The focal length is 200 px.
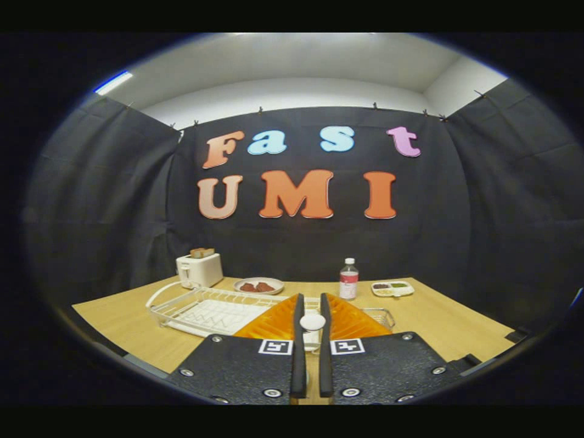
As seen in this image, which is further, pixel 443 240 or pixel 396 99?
pixel 396 99

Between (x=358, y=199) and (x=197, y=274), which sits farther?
(x=358, y=199)

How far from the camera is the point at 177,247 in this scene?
1.013m

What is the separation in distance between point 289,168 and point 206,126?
2.341 feet

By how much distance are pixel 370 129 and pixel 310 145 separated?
0.343m

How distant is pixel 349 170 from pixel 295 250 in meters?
0.504

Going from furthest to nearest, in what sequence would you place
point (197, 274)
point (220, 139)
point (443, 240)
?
point (220, 139) → point (443, 240) → point (197, 274)

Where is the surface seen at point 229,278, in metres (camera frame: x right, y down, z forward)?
(-0.295, 0.310, 0.852)

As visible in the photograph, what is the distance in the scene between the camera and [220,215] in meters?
1.001

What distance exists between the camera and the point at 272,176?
0.965 meters

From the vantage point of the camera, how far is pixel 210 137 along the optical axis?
1.083 metres

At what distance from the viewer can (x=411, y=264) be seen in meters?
0.792

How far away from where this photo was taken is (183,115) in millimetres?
1290

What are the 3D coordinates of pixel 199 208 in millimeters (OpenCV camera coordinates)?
(-521, -72, 1035)

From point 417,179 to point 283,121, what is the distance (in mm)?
802

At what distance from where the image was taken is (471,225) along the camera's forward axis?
714 mm

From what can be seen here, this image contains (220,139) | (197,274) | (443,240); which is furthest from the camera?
(220,139)

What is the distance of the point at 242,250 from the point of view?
954 mm

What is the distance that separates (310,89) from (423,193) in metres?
1.145

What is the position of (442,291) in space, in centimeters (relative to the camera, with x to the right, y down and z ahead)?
(75.5, 41.6, 72.8)

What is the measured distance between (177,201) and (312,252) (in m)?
0.848

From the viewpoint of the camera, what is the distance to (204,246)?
3.288ft
